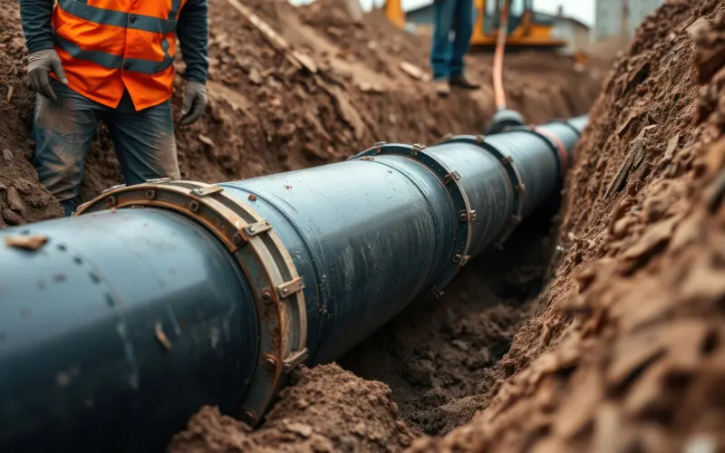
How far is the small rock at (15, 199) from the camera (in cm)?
267.8
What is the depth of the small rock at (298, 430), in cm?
164.8
